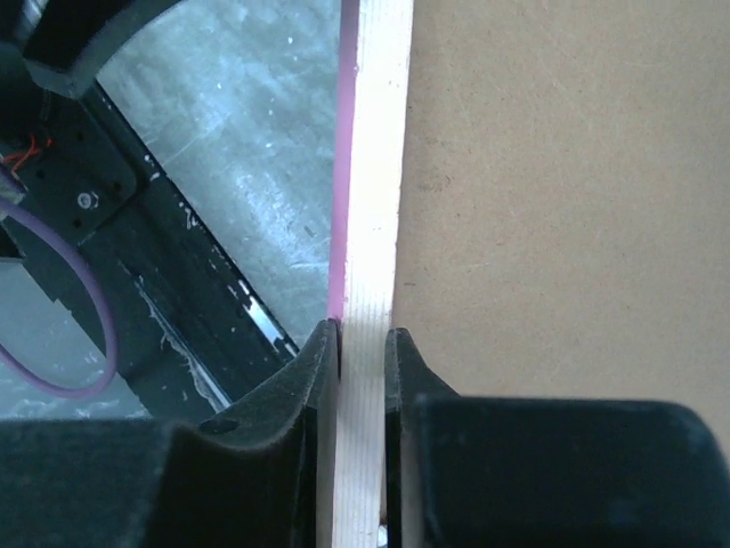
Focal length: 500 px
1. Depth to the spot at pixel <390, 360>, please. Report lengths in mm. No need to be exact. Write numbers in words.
One hundred sixteen millimetres
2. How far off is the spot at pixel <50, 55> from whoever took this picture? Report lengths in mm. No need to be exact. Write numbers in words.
One hundred twenty millimetres
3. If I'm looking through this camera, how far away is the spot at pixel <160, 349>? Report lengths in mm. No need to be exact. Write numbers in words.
Three hundred fifty millimetres
